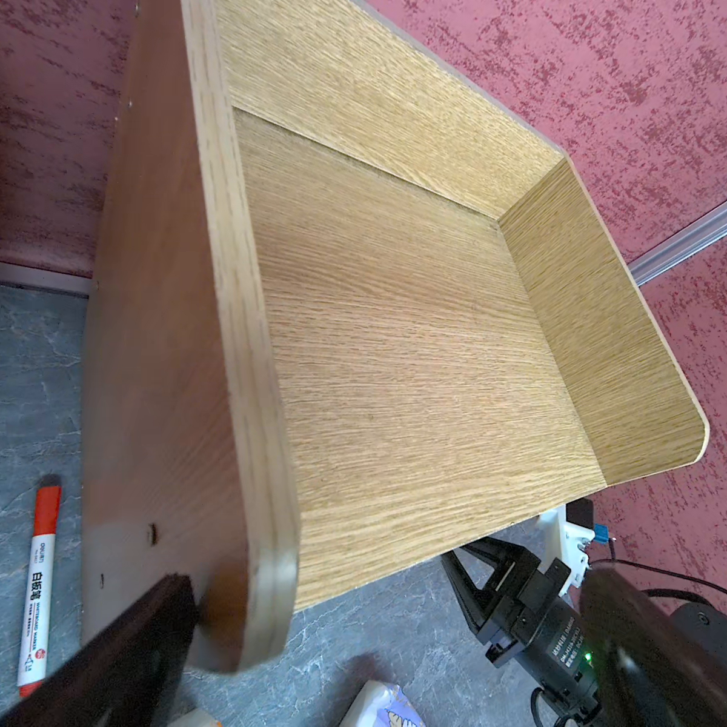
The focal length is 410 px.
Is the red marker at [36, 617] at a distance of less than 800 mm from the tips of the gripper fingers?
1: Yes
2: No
1: Yes
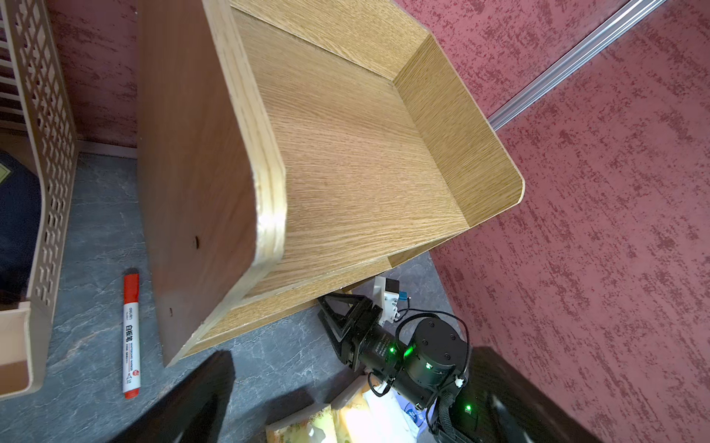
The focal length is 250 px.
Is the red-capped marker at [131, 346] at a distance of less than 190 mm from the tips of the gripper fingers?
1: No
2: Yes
1: No
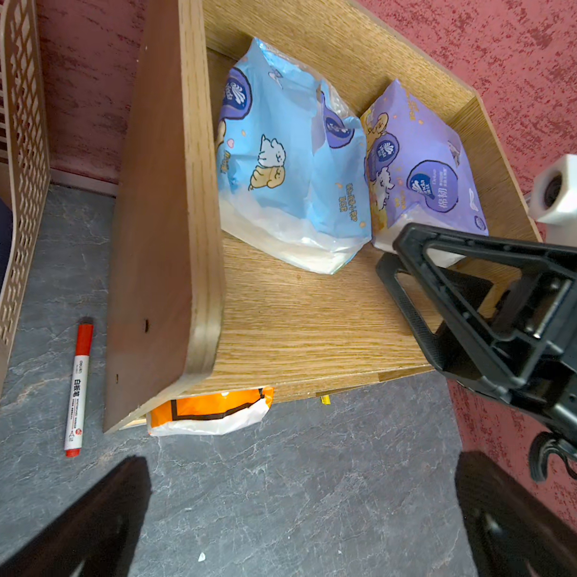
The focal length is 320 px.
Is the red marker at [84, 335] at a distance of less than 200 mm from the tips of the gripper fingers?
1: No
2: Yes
1: No
